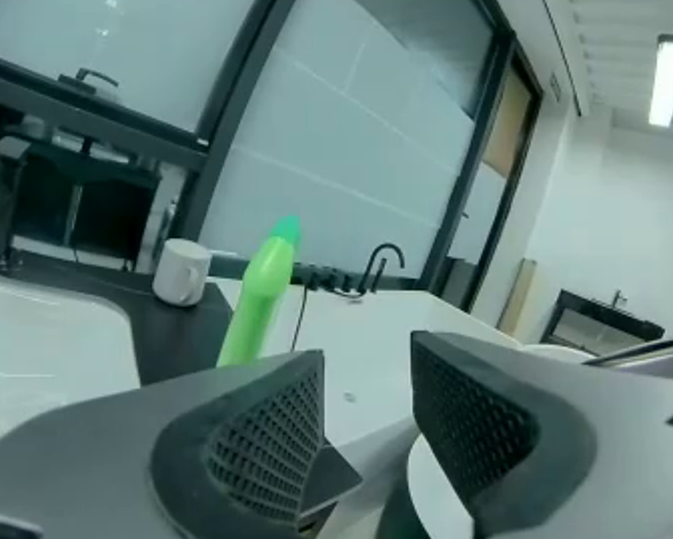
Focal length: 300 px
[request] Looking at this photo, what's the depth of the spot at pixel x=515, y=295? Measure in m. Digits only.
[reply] 2.60
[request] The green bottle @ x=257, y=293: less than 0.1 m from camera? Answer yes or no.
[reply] no
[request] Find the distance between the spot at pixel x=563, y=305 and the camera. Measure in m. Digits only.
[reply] 2.47
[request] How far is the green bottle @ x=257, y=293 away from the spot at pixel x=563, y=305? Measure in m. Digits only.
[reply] 3.13
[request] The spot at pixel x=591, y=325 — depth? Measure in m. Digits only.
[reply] 2.53
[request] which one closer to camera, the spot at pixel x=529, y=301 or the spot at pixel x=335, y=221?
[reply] spot at pixel x=335, y=221
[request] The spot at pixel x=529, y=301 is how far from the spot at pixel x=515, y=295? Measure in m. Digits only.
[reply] 0.57
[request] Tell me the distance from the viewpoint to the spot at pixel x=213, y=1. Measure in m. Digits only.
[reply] 0.70
